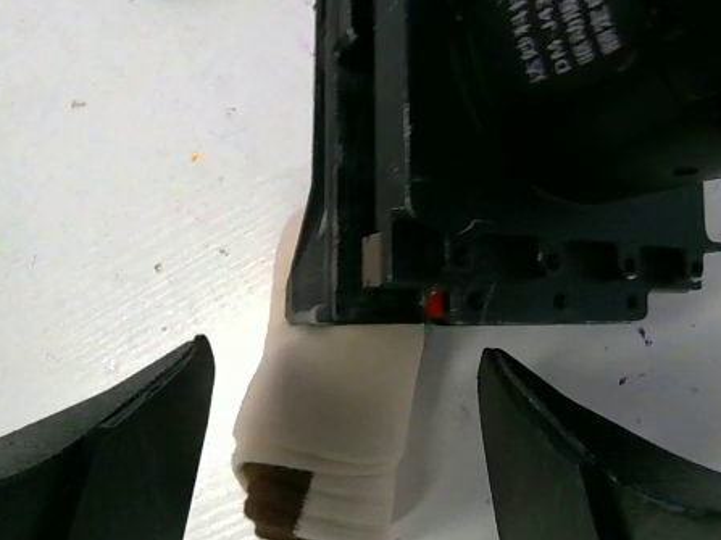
- farther from camera: the spot at pixel 399,128 than the spot at pixel 197,68? (yes/no)
- No.
- Not the pixel distance, the real one: how far is the spot at pixel 71,334 from the spot at pixel 392,455, in cm? Roughly is fine. Don't use digits.
- Fourteen centimetres.
- depth from camera for the spot at pixel 187,62
In cm, please. Roughly is fine. Don't use digits.
- Twenty-four centimetres.
- Can you measure the spot at pixel 473,18 to the spot at pixel 399,128, in cm? Roughly is fine. Don't use digits.
- Two centimetres.
- The spot at pixel 684,539 closer than 8 centimetres to the lens? (yes/no)
- Yes.
- Give me the range from the camera to the spot at pixel 473,18. In cm, please. Roughly is fine. Don't use digits.
- Ten centimetres.
- please estimate depth for the spot at pixel 392,455
In cm, please. Roughly is fine. Don't use digits.
- Seventeen centimetres.
- How far off is the spot at pixel 71,334 from whoever took this picture, in cm? Roughly is fine. Don't use digits.
- Twenty-four centimetres.
